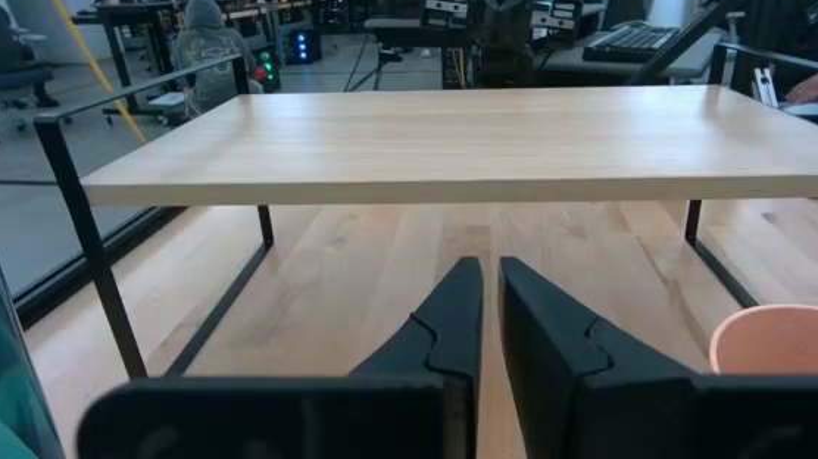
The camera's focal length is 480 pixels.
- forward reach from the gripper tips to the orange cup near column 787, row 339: 35 mm
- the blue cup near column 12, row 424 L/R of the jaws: left
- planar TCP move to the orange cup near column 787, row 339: right 103 mm, then down 42 mm
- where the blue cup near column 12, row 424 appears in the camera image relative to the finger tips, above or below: below
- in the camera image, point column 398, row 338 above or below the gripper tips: below
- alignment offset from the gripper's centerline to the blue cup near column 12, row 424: left 146 mm, then down 62 mm
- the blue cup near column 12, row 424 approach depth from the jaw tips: 18 mm
